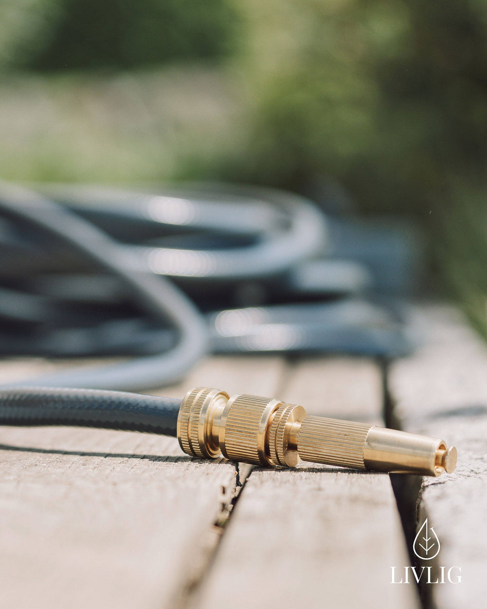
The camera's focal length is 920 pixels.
Work out how far the knurled brass collar at <199, 421> is from the ribbed metal grip at <332, 441>. (Unit: m) Return JSON.
Answer:
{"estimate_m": 0.065}
In this picture, how far from the camera is the ribbed metal grip at <332, 441>? (Unit: m) Return JSON.
Answer:
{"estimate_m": 0.440}
How far are the point at <34, 480> and the point at <266, 519> from each other? (Unit: m) Return JSON.
Answer:
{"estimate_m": 0.116}
I want to know how far the knurled brass collar at <199, 421> is from the camera. (Unit: m) Return JSON.
Answer:
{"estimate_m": 0.450}
Estimate the distance that separates the point at <336, 509> and the point at <309, 466>. (Unit: m) Return JSON.
Answer:
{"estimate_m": 0.056}
whats closer to the camera the point at <309, 466> or the point at <266, 519>
Return JSON.
Answer:
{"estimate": "point at <266, 519>"}
please estimate depth for the point at <336, 509>
(Unit: m) Return JSON.
Answer:
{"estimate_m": 0.403}
